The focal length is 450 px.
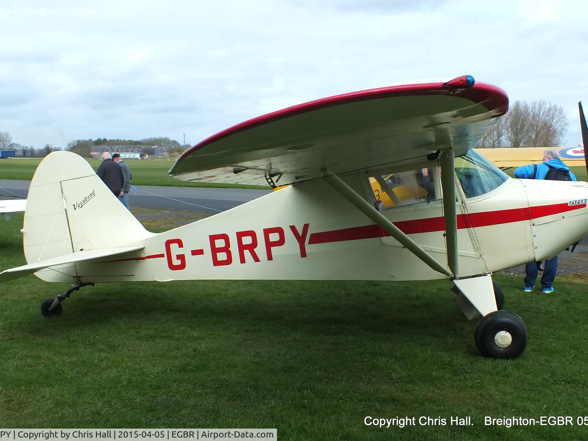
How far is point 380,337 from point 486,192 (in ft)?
6.08

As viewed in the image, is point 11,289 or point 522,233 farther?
point 11,289

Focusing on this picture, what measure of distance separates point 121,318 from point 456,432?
4.01 metres

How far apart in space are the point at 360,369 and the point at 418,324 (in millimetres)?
1409

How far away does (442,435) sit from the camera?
120 inches

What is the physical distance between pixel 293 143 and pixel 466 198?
7.37ft

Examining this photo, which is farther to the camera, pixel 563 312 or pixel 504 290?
pixel 504 290

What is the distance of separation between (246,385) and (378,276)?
5.63ft

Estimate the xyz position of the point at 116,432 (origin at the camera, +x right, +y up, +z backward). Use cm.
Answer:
(-125, -150, -323)

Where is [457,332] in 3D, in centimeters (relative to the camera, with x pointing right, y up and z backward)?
(178, -122, -488)

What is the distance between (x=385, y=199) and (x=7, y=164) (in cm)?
5992

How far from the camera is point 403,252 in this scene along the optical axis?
460 centimetres

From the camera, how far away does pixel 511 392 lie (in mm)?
3522

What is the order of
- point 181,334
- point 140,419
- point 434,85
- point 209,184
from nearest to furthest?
point 434,85
point 140,419
point 181,334
point 209,184

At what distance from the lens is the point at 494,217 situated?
14.5 ft

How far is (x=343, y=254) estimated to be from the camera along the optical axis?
4.72 metres

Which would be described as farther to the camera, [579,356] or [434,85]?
[579,356]

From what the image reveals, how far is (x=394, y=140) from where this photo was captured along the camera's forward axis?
3.43 metres

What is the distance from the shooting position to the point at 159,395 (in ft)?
12.2

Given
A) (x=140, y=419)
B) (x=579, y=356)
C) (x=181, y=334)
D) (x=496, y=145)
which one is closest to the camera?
(x=140, y=419)

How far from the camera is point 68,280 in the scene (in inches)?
212

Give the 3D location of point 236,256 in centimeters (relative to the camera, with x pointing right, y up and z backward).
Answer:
(-63, -39, -496)

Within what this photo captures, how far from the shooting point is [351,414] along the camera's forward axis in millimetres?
3339
